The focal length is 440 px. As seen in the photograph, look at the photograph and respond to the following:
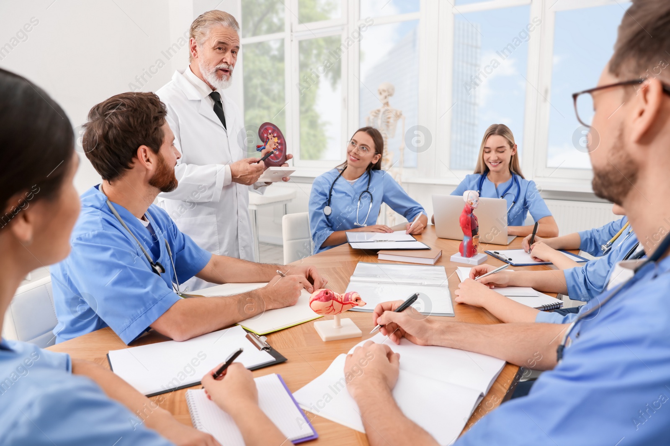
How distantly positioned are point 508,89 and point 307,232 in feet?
8.71

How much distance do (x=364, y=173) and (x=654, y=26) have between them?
2.41 m

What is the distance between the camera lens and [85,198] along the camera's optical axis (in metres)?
1.34

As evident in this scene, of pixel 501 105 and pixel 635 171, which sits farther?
pixel 501 105

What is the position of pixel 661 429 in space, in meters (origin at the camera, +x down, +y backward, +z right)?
(0.26, -0.54, 0.40)

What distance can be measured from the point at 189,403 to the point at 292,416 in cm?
21

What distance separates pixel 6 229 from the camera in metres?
0.55

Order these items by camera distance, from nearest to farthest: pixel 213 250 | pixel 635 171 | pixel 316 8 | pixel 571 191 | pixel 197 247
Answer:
pixel 635 171
pixel 197 247
pixel 213 250
pixel 571 191
pixel 316 8

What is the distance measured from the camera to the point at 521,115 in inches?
166

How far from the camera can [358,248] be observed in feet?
7.18

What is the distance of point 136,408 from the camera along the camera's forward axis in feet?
2.79

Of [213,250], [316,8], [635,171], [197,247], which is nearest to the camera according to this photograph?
[635,171]

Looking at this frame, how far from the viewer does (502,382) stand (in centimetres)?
101

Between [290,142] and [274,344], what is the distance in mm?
4511

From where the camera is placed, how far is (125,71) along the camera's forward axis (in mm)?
4395

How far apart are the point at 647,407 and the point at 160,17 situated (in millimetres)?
5434

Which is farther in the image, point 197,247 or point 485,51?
point 485,51

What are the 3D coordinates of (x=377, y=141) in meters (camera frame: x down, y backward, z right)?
(-0.56, -2.97, 0.29)

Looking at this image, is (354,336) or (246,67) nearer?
(354,336)

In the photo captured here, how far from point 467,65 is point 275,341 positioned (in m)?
3.99

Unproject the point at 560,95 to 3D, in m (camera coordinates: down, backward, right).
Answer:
(-1.17, -4.02, 2.07)

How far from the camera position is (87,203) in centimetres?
132

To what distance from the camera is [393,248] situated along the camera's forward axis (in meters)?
2.15
